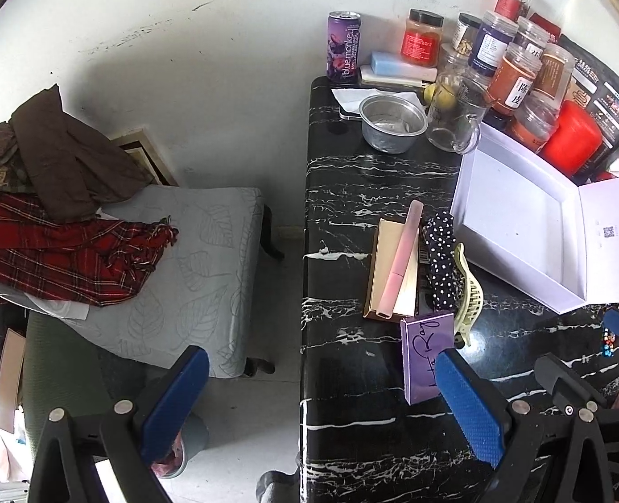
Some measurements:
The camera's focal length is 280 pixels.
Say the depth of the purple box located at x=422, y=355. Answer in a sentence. The purple box located at x=422, y=355 sits 0.226m from the camera.
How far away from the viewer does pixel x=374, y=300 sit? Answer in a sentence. The camera is separated from pixel x=374, y=300 by 0.247m.
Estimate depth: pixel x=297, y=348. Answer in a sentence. The depth at pixel x=297, y=348 is 0.984m.
